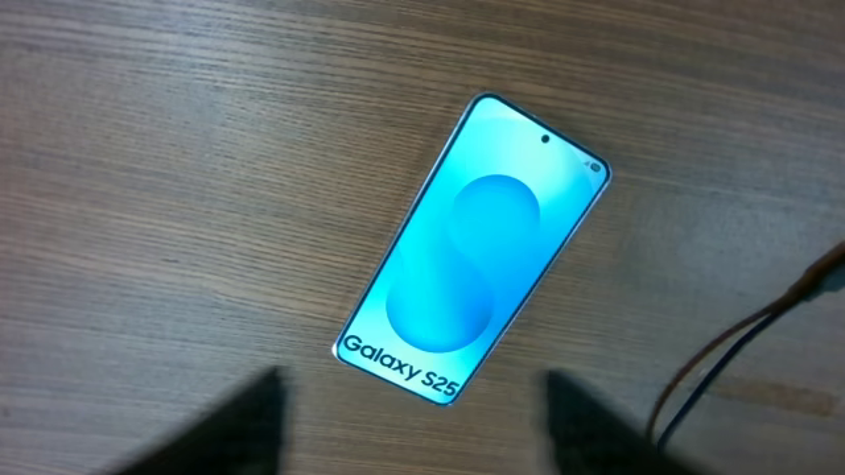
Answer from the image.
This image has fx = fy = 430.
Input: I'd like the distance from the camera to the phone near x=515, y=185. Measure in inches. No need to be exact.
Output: 8 in
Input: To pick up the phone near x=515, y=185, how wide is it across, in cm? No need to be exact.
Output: 7 cm
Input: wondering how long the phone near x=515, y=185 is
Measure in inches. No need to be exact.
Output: 6 in
